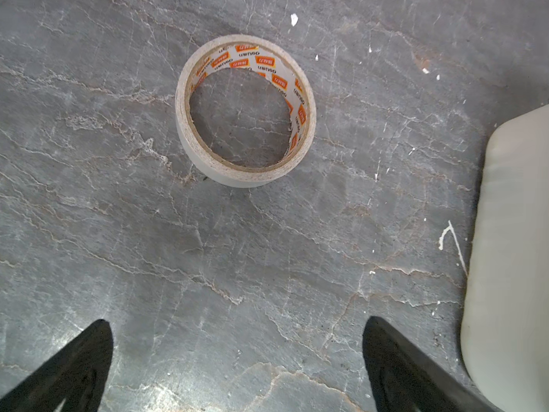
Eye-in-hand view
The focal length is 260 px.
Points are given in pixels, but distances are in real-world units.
**Based on this photo, what's the distance between point (517,392) and point (272,393)?**
15.2 centimetres

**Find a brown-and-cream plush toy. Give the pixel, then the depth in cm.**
no brown-and-cream plush toy visible

**Point (91,302) and point (396,209): how much farther off is the second one?**
8.5 centimetres

